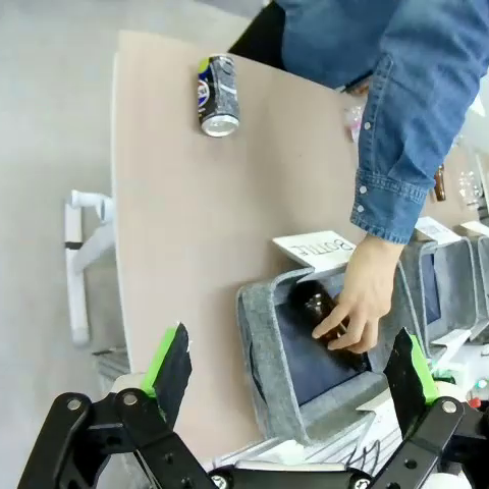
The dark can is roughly 5.6 centimetres across.
